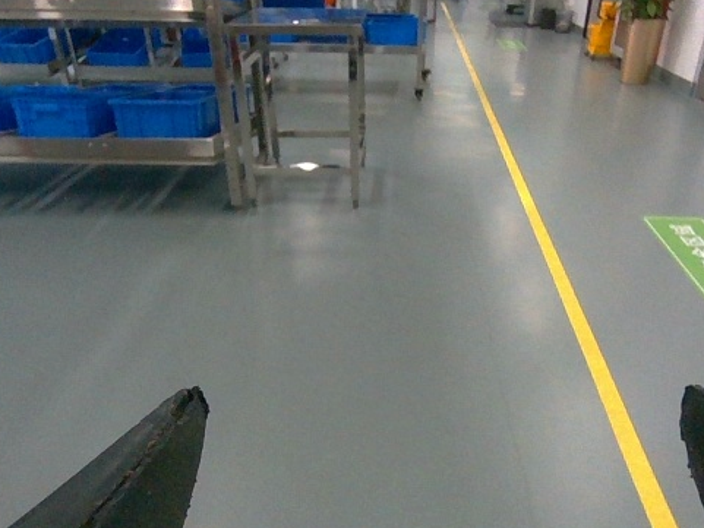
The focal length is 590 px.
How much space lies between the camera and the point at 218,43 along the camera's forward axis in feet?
7.593

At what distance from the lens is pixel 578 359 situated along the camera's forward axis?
5.490ft

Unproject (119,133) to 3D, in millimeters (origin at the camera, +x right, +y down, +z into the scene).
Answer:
(-930, -521, 2429)

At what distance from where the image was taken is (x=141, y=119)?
2.394m

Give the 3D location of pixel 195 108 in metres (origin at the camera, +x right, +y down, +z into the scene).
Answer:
(-0.612, -0.609, 2.367)

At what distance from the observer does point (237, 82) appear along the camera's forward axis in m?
2.446

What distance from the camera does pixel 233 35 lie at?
2345 millimetres

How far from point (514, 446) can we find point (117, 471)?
1.436 metres

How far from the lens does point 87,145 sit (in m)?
2.432

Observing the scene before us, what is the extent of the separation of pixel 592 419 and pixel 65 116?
2.258 meters

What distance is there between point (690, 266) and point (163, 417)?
2.441 m

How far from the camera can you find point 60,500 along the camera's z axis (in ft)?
0.240

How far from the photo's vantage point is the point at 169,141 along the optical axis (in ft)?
7.898

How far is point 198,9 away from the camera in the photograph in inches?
86.68

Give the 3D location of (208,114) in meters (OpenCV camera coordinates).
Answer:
(-0.596, -0.622, 2.512)
